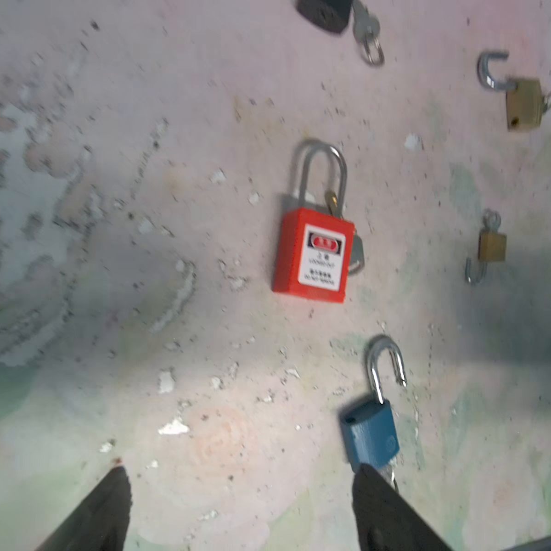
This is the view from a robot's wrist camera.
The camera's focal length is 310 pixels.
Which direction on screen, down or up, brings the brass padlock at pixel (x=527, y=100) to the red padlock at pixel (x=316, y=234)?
down
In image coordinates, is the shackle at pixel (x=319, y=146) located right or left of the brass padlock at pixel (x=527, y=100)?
left
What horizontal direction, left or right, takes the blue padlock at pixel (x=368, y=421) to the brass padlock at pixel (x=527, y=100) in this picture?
right
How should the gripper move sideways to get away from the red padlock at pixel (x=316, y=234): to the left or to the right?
left
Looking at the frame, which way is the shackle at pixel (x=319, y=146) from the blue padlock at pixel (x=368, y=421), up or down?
up
